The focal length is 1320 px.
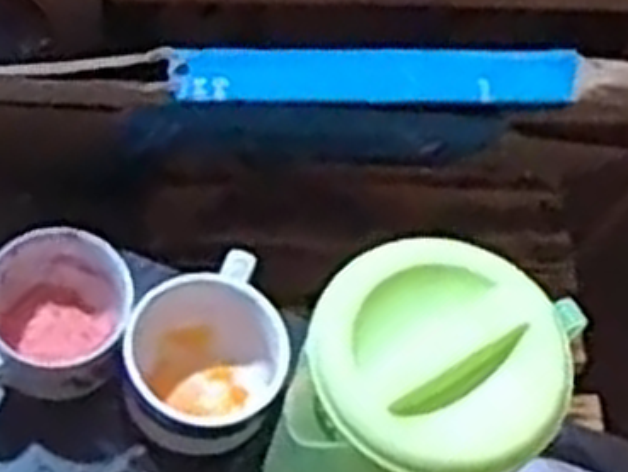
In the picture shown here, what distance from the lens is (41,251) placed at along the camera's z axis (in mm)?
725

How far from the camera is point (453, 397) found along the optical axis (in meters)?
0.56

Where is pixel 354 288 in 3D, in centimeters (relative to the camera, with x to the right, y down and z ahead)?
(1.7, 2.3, 57.3)

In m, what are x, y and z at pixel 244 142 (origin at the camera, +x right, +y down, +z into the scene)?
(-0.049, -0.065, 0.932)

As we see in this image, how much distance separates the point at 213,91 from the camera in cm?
76.0

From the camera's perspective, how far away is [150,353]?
732 millimetres

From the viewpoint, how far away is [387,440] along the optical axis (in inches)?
21.57

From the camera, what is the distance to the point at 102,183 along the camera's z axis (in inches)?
37.02

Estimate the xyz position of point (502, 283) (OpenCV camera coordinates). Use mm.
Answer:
(81, 21, 588)

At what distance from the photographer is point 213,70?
2.520 ft

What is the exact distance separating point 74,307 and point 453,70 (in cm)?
26.4

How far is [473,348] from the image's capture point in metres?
0.57

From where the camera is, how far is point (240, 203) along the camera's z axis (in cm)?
97.6
